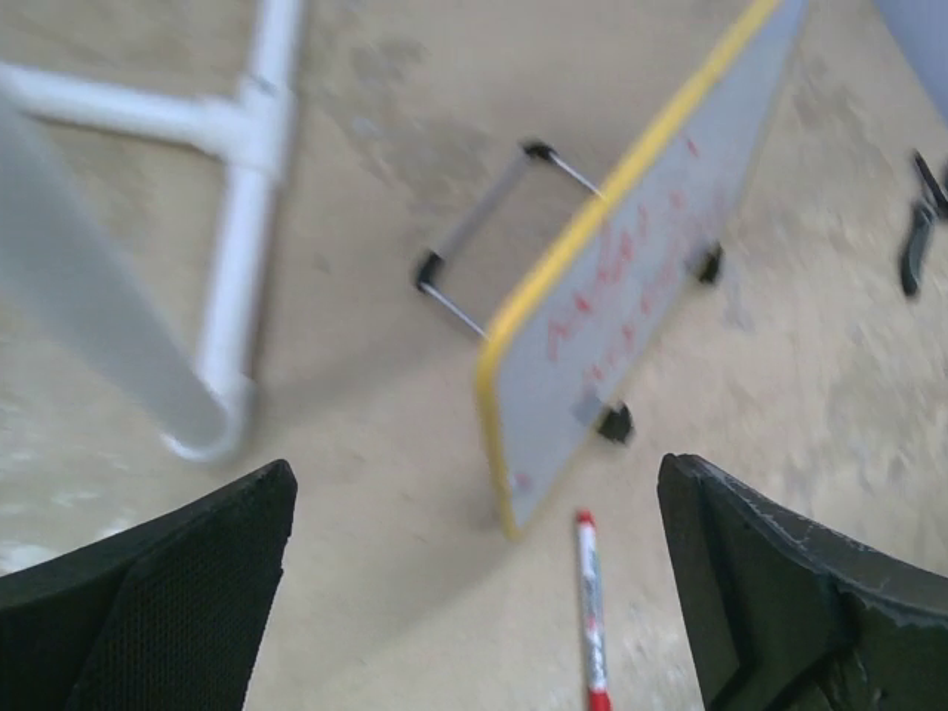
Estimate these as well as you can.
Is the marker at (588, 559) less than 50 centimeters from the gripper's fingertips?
yes
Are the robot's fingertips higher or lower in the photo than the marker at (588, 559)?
higher
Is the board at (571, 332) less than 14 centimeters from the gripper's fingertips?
yes
